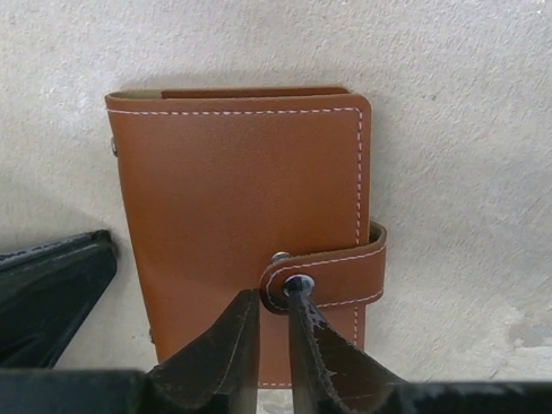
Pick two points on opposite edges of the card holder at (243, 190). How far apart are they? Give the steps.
Actual span ≈ 7.7 cm
Edges: (128, 227), (368, 210)
Span in pixels = √((368 − 128)² + (227 − 210)²) = 241 px
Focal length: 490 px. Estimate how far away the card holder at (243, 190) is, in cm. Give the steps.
Distance = focal length × actual span ÷ span in pixels = 490 × 7.7 ÷ 241 = 15.7 cm
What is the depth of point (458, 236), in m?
0.162
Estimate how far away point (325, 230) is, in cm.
15.2
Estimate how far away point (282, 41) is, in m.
0.141
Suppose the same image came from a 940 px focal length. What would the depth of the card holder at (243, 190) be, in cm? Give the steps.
Distance = focal length × actual span ÷ span in pixels = 940 × 7.7 ÷ 241 = 30.0 cm
